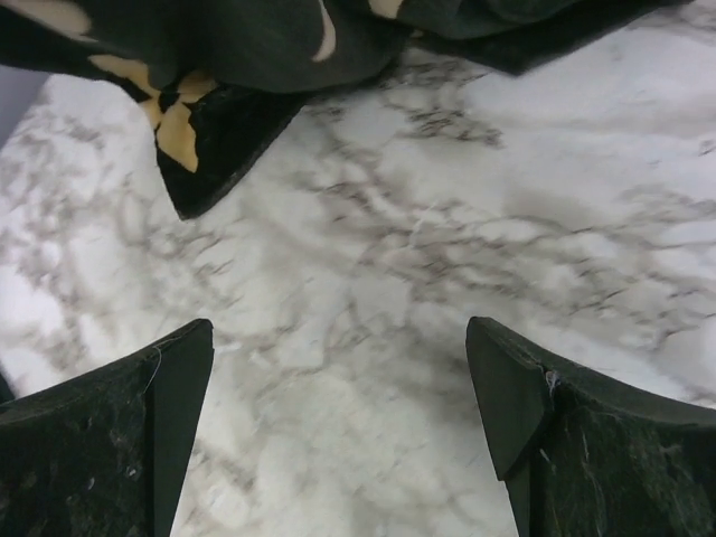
Operator: Give me the depth of the point at x=676, y=441. (in centimeters) Roughly is fine.
Robot: Around 5 centimeters.
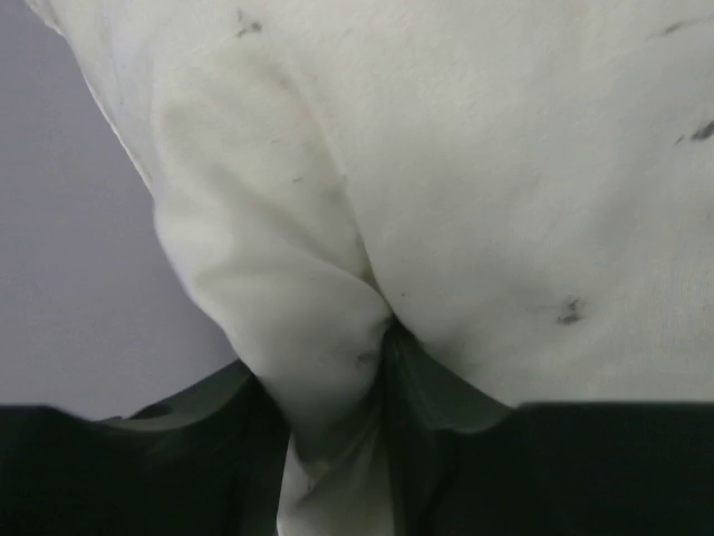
Operator: Give me the depth of the point at x=193, y=123. (in centimeters) Roughly is fine.
Robot: Around 11 centimeters.
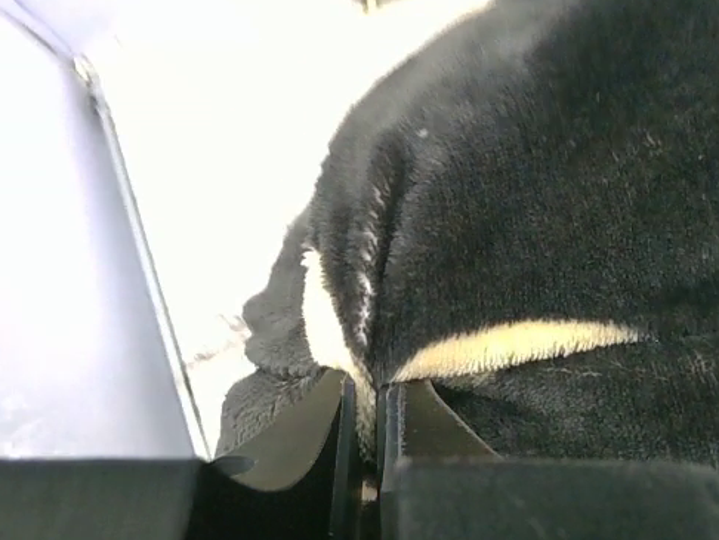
Operator: Give me the depth of the point at x=6, y=178. (in centimeters) Roughly is fine.
Robot: Around 51 centimeters.
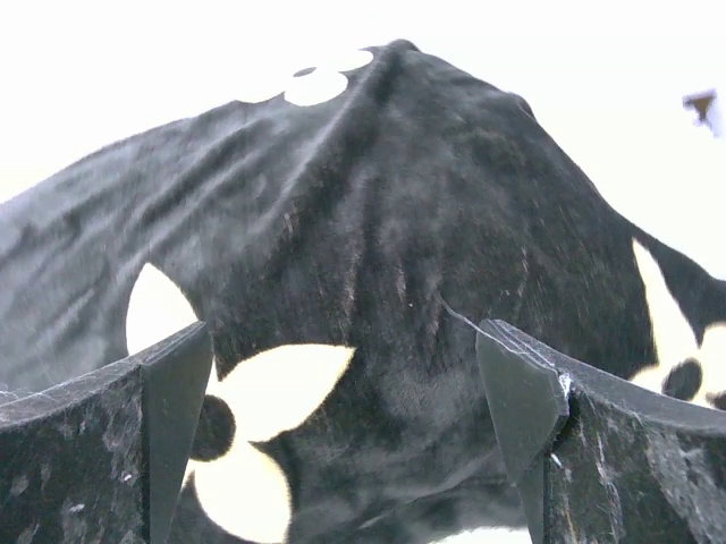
Operator: Give me the depth of the point at x=140, y=439. (in centimeters) Roughly is fine.
Robot: Around 10 centimeters.
